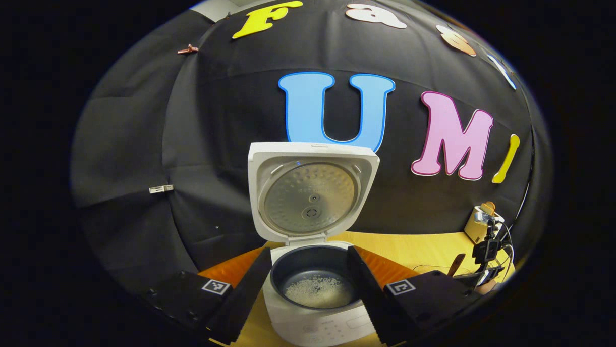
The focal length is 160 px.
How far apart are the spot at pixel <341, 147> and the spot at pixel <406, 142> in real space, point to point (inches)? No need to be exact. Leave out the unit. 10
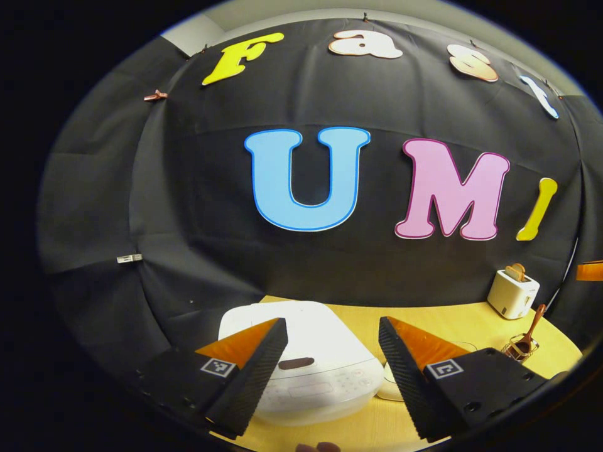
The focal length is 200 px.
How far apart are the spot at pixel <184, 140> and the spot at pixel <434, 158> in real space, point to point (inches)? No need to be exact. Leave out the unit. 30
